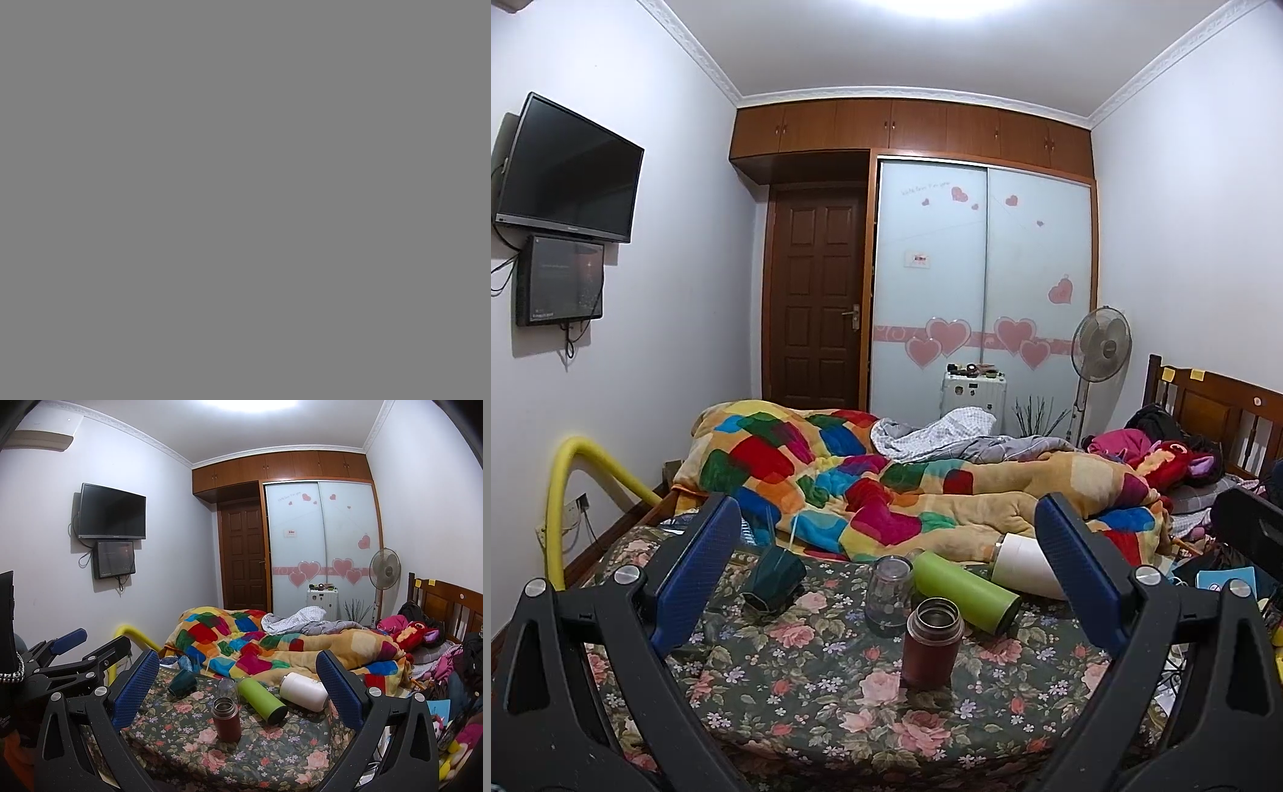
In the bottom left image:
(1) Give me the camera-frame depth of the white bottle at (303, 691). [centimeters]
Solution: 42.8 cm.
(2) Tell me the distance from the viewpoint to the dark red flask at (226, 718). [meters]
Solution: 0.334 m.
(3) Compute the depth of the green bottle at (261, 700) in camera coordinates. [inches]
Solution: 17.3 in.
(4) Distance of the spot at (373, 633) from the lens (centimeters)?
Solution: 73.1 cm.
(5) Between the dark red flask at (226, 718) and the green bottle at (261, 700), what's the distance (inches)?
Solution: 5.5 in.
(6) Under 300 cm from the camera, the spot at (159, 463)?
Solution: Yes.
